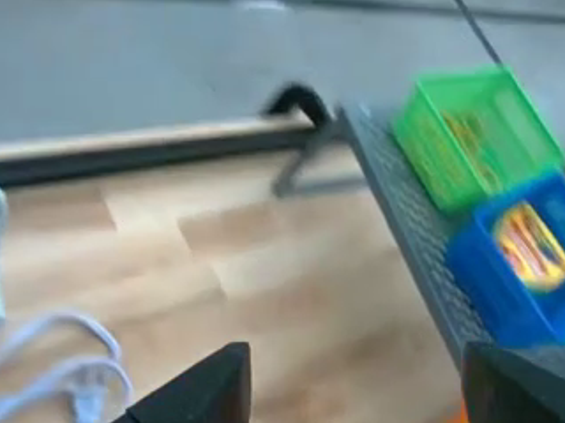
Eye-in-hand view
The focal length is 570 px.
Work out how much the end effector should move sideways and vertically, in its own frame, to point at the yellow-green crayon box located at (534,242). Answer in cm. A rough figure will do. 18 cm to the right, 10 cm down
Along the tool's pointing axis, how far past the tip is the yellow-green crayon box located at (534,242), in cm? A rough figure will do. 38 cm
